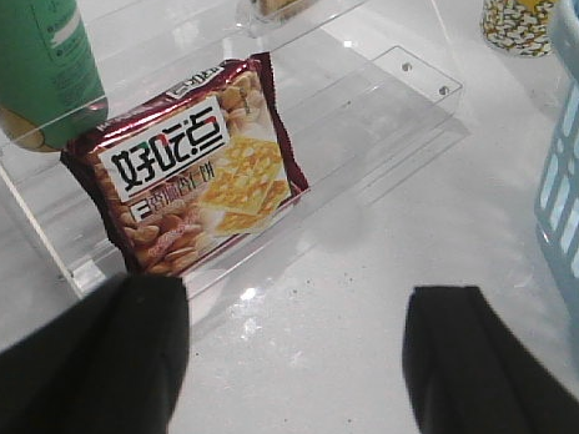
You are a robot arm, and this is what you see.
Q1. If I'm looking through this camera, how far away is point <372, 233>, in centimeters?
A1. 45.7 centimeters or so.

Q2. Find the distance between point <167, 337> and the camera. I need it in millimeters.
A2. Close to 98 millimeters.

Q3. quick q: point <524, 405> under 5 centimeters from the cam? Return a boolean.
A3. False

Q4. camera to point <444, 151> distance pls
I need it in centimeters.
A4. I'd estimate 50.7 centimeters.

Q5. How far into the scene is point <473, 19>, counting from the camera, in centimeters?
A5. It's about 61.8 centimeters away.

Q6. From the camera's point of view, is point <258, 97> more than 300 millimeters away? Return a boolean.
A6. True

